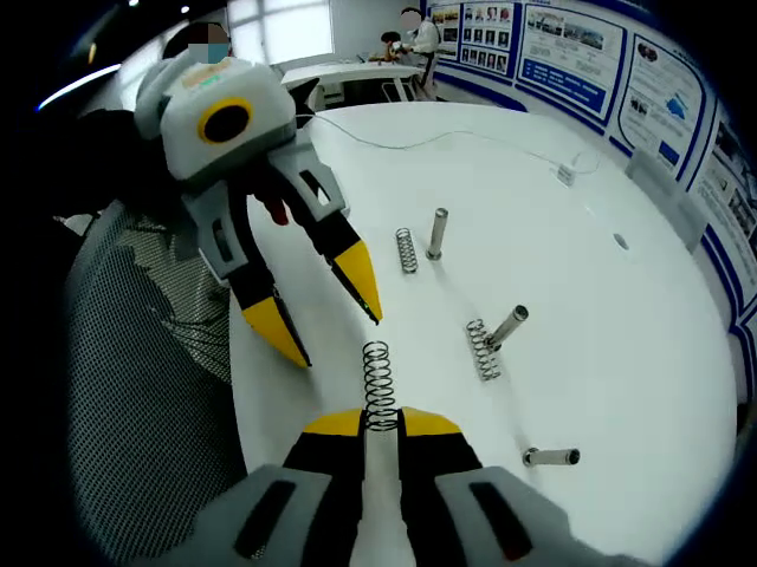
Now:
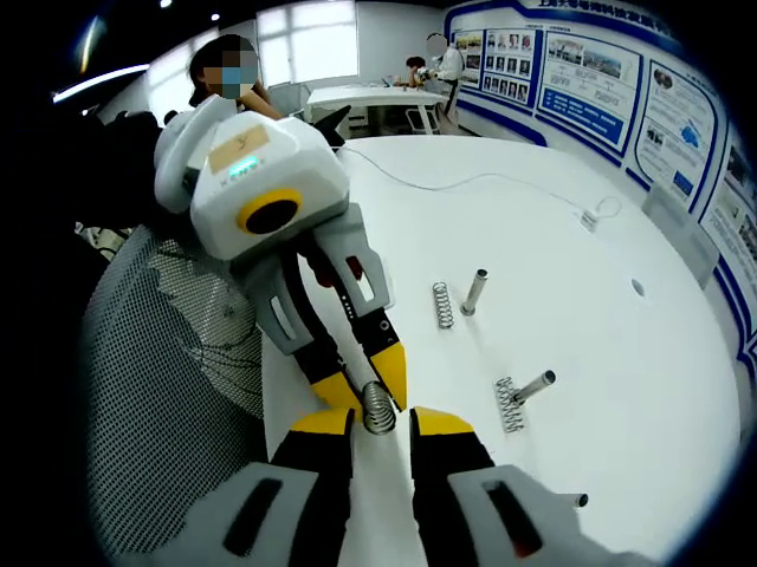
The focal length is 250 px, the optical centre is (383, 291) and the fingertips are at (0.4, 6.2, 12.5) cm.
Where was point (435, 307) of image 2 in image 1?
[399, 253]
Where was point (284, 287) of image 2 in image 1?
[228, 215]
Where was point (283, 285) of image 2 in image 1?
[227, 212]
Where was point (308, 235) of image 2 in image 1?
[261, 159]
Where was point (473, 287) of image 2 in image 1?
[435, 228]
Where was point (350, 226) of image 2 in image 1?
[301, 146]
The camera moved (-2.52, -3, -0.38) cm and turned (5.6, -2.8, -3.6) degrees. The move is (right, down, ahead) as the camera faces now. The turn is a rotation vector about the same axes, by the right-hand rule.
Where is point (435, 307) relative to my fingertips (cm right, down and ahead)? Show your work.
Same point in image 1: (399, 253)
Lens distortion: small
With the camera's turn undone = (399, 253) rotated by (-5.6, 2.8, 3.6) degrees = (413, 279)
Disparity in y = 279 - 307 = -28 px
Pixels from centre = 279 - 291 = -12 px
Depth = (focal length * move down - pixels from centre * move ahead) / disparity = (250 * (-3) - (-12) * (-0.38)) / (-28) = (-750 - 4.56) / (-28) = -754.56 / (-28) = 26.9 cm
Right of the camera ~ 5.8 cm
Down from the camera ~ 1.7 cm
Offset = (right, down, depth) - fingertips = (5.8, 1.7, 26.9) - (0.4, 6.2, 12.5) = (5.4, -4.5, 14.4) cm
Between the fingers? no
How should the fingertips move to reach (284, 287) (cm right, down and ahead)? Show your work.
Same point in image 1: (228, 215)
Lens distortion: too large to triangulate
Estimated depth ~ 13.3 cm
Right of the camera ~ -5.6 cm
Down from the camera ~ -0.2 cm
Offset = (right, down, depth) - fingertips = (-5.6, -0.2, 13.3) - (0.4, 6.2, 12.5) = (-6.0, -6.4, 0.8) cm
Between the fingers? no
